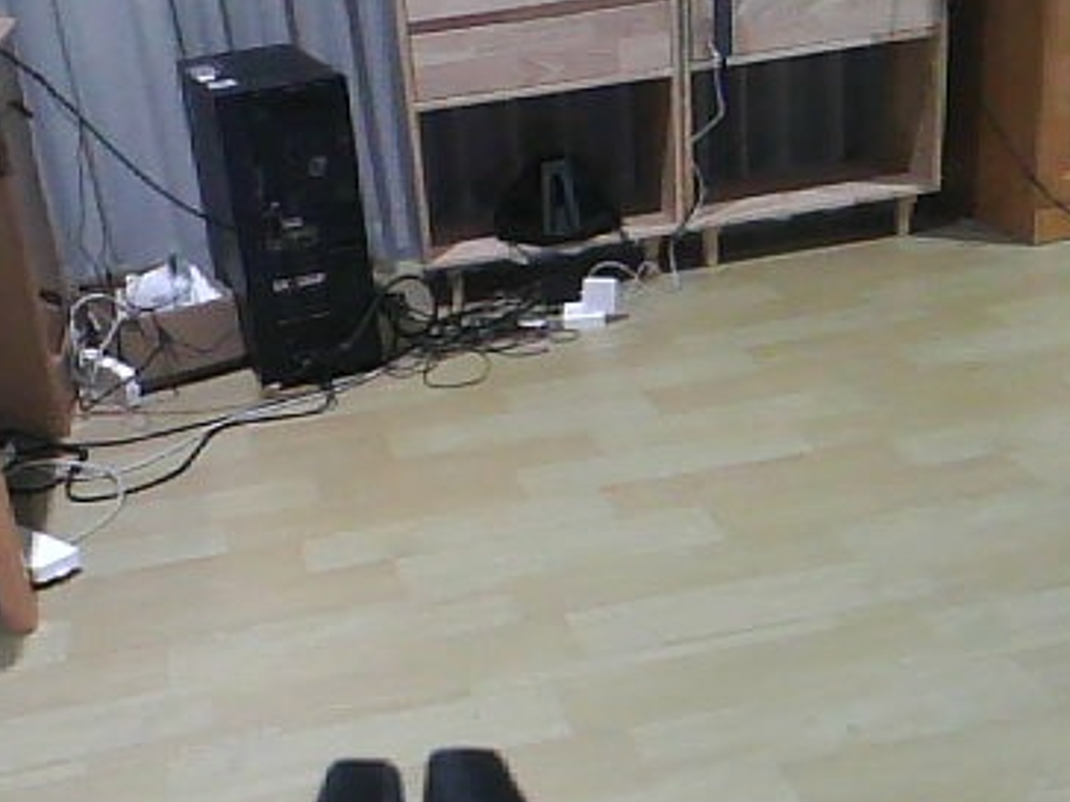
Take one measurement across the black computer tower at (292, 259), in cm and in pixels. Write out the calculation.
Physical size ~ 60.7 cm
Endpoints: (257, 47), (313, 380)
Size in pixels = sqrt((313 - 257)**2 + (380 - 47)**2) = 338 px
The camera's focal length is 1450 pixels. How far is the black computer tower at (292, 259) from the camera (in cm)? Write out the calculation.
Depth = focal length * physical size / size in pixels = 1450 * 60.7 / 338 = 260.4 cm
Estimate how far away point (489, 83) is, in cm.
272.1
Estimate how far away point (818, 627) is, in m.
1.891
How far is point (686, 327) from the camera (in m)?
2.991
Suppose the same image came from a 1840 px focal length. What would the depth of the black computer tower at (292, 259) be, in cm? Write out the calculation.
Depth = focal length * physical size / size in pixels = 1840 * 60.7 / 338 = 330.4 cm
